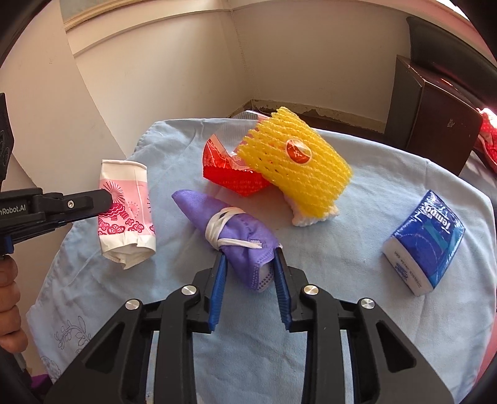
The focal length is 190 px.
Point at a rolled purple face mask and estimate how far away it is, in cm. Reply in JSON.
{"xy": [230, 225], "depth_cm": 12.6}
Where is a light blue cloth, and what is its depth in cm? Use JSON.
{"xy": [342, 249], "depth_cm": 12.7}
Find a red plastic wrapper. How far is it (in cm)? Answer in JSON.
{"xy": [230, 171], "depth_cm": 14.7}
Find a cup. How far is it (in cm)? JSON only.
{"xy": [126, 211], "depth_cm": 13.2}
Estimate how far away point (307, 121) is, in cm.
111.1
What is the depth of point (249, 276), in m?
0.108
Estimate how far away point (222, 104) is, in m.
1.074
